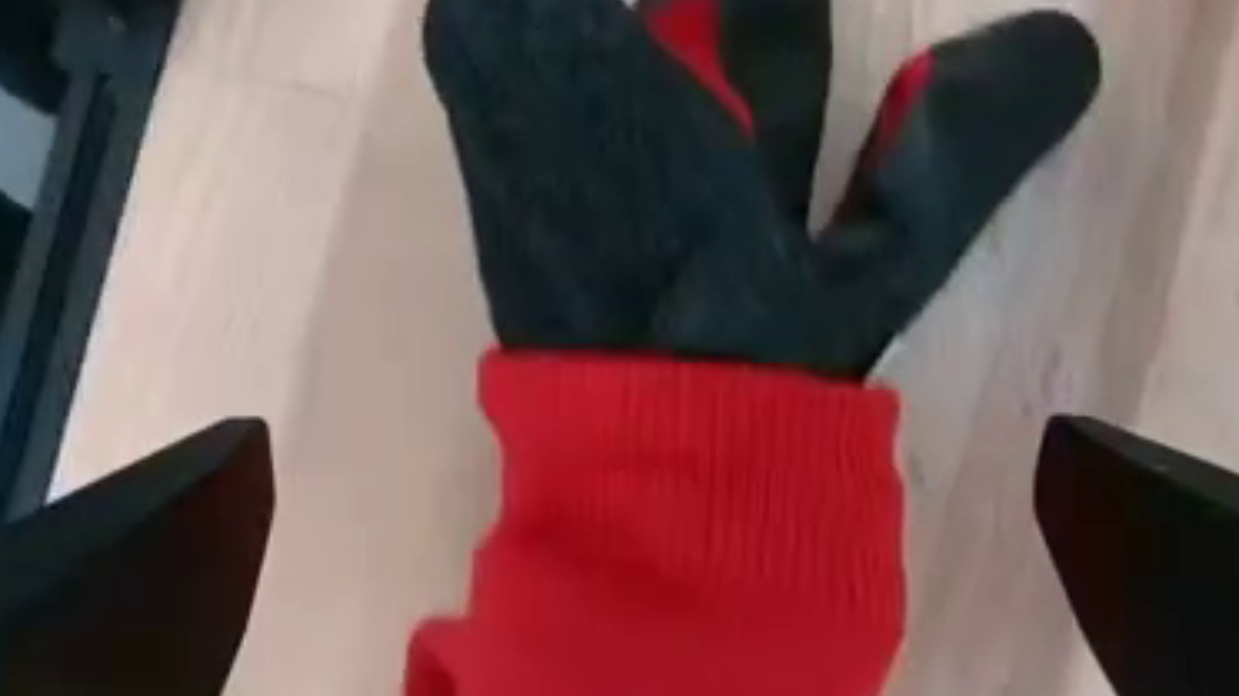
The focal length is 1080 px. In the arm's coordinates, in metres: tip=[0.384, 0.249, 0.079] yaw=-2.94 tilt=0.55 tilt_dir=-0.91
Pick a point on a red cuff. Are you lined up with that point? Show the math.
Red cuff: pixel (647, 687)
Spot straight below the gripper: (682, 458)
Gap right in the picture ≈ -0.005 m
Gap up in the picture ≈ -0.028 m
Picture right, in the arm's axes = (cos(yaw), sin(yaw)) = (cos(-2.94), sin(-2.94)) = (-0.980, -0.200)
Picture up, in the arm's axes = (-sin(yaw), cos(yaw)) = (0.200, -0.980)
Move = gap right × picture right + gap up × picture up = -0.005 × (-0.980, -0.200) + (-0.028) × (0.200, -0.980) = (-0.001, 0.028) m
Goal = tip + move = (0.384, 0.249) + (-0.001, 0.028) = (0.383, 0.277) m
Distance to move = √((-0.001)² + 0.028²) = 0.028 m
Lined up (within 0.02 m)? 0.028 ≥ 0.02, so no
